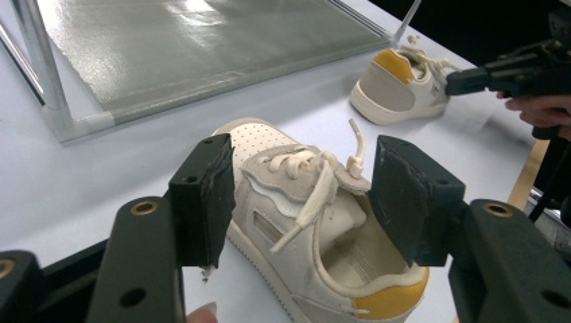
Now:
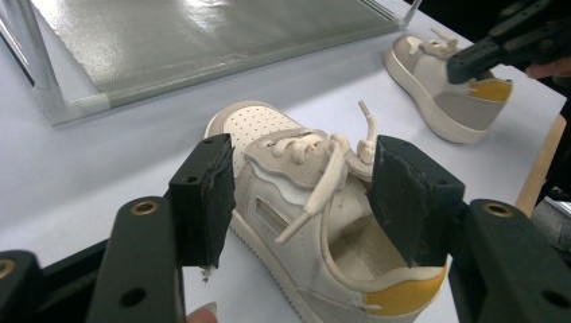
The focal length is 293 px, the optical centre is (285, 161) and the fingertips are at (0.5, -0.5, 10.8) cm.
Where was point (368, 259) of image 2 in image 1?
[359, 267]
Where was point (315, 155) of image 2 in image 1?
[308, 170]
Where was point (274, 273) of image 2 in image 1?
[270, 282]
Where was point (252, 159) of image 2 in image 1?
[249, 174]
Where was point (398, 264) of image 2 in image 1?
[387, 270]
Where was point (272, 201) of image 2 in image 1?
[268, 213]
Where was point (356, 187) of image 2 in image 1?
[346, 200]
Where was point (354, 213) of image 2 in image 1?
[345, 224]
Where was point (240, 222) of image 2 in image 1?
[238, 234]
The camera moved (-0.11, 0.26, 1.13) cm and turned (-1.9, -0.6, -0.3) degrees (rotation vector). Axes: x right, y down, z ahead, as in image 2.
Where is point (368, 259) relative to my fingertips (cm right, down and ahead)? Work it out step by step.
Match in image 1: (359, 267)
Lens distortion: small
Corrected for the turn = (359, 267) rotated by (1.9, 0.6, 0.3) degrees = (361, 257)
Disparity in x = 361 - 368 = -7 px, too small to triangulate
Estimated depth ≈ 16.9 cm
Right of the camera = (x - centre x) * depth / focal length = (368 - 285) * 16.9 / 293 = 4.8 cm
Down from the camera = (y - centre y) * depth / focal length = (259 - 161) * 16.9 / 293 = 5.7 cm
From the fingertips = (right, down, depth) - fingertips = (4.8, 5.7, 16.9) - (0.5, -0.5, 10.8) = (4.3, 6.2, 6.1) cm
Between the fingers? no
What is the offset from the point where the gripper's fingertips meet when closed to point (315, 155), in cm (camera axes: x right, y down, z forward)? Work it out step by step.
Match in image 1: (308, 170)
Lens distortion: small
Corrected for the turn = (308, 170) rotated by (1.9, 0.6, 0.3) degrees = (311, 160)
Disparity in y = 160 - 155 = 5 px, too small to triangulate
Estimated depth ≈ 13.7 cm
Right of the camera = (x - centre x) * depth / focal length = (315 - 285) * 13.7 / 293 = 1.4 cm
Down from the camera = (y - centre y) * depth / focal length = (155 - 161) * 13.7 / 293 = -0.3 cm
From the fingertips = (right, down, depth) - fingertips = (1.4, -0.3, 13.7) - (0.5, -0.5, 10.8) = (0.9, 0.2, 2.9) cm
Between the fingers? no
